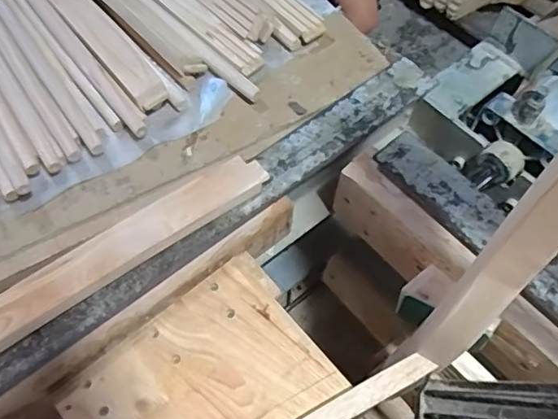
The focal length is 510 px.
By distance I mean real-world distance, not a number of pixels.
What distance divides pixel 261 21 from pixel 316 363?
461mm

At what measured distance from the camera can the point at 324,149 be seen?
599 mm

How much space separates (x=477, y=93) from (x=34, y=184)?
0.648m

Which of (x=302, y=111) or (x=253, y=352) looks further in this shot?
(x=302, y=111)

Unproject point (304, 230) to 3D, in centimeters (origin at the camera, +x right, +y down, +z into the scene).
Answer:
(3.2, 2.8, 67.6)

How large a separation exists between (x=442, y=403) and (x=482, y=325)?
0.107 metres

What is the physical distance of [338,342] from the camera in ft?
3.095

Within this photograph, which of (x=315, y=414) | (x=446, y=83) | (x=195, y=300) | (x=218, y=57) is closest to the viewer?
(x=315, y=414)

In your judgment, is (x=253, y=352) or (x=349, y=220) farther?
(x=349, y=220)

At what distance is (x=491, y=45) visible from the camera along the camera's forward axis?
838 millimetres

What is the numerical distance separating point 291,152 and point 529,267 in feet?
0.966

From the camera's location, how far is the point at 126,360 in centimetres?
50.8

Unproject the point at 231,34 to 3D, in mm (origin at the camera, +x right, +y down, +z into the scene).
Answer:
(-70, -251, 728)

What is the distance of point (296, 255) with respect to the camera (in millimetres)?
923

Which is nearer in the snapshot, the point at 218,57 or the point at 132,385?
the point at 132,385

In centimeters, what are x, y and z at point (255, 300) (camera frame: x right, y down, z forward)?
(-2.7, 9.7, 54.2)

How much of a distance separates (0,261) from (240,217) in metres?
0.295

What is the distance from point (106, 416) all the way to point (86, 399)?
0.027 m

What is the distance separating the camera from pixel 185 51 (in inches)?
27.46

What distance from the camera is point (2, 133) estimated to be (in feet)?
2.055

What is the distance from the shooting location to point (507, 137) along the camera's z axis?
640 mm

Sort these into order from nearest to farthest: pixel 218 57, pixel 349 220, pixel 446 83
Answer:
pixel 349 220
pixel 218 57
pixel 446 83

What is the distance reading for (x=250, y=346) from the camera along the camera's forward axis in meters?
0.520
